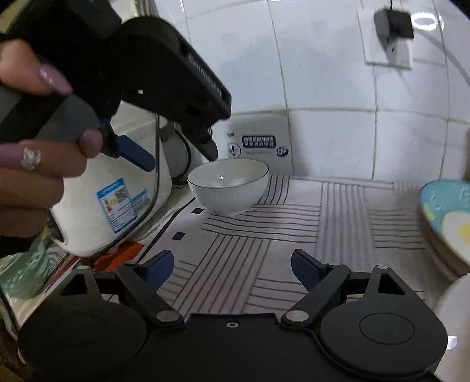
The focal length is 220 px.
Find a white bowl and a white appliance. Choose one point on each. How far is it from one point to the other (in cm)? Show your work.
White bowl: pixel (222, 197), depth: about 29.5 cm
White appliance: pixel (105, 203), depth: about 26.8 cm
Offset in the image plane: about 16.3 cm
Depth offset = 29.5 - 26.8 = 2.7 cm
Total distance = sqrt(offset in the image plane^2 + depth offset^2) = sqrt(16.3^2 + 2.7^2) = 16.5 cm
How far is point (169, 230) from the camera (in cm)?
33.0
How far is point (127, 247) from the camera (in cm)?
31.3
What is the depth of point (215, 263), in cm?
25.8
